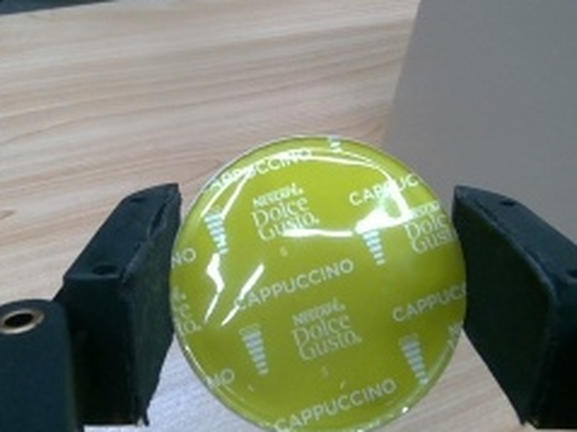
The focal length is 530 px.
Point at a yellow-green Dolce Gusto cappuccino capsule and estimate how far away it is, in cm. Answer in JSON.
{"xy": [319, 283], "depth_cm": 8.2}
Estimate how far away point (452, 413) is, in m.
0.184
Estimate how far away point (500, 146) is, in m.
0.176
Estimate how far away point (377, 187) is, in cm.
8.7
